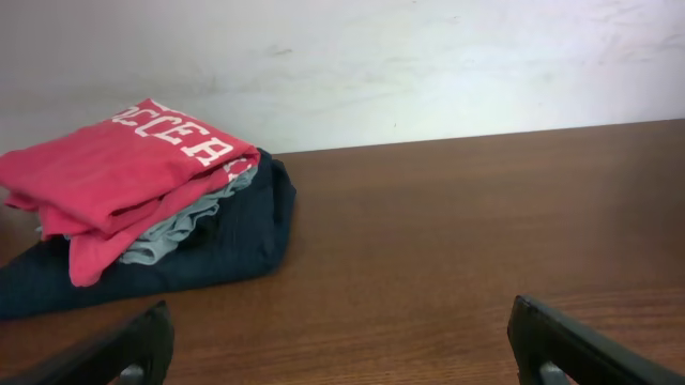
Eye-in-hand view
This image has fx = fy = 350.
Query: State whether the light grey-blue garment at <157, 241> appears left or right of the gripper.
Result: Easy: left.
Query: Give the horizontal offset in the image from the fingertips to the navy garment at <231, 251>. Report lengths in centimetres.
Result: Probably 10.8cm left.
Query: How far forward along the approach axis does the light grey-blue garment at <157, 241> sit relative to the gripper's fingertips? Report lengths in centimetres.
Result: 19.5cm ahead.
Query: What's the along-axis gap between the gripper tips and the navy garment at <231, 251>? Report lengths in centimetres.
Result: Approx. 20.5cm.
